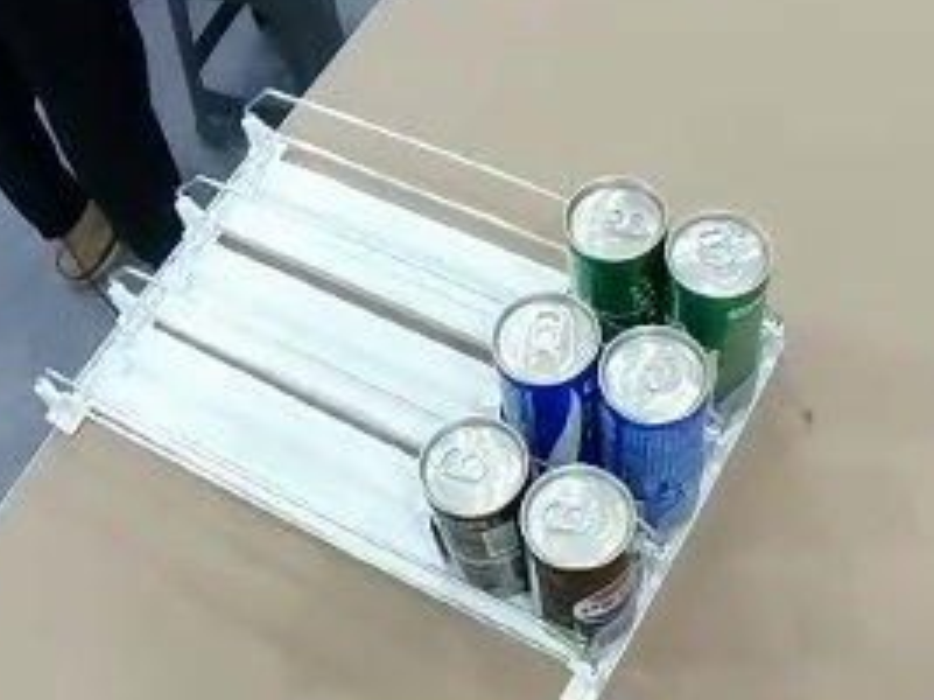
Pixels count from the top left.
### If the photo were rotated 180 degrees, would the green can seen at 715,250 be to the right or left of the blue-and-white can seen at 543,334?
Left.

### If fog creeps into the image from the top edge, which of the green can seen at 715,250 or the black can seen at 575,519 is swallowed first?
The green can.

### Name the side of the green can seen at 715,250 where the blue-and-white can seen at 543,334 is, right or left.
Left.

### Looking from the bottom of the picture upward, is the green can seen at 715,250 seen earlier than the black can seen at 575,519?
No.

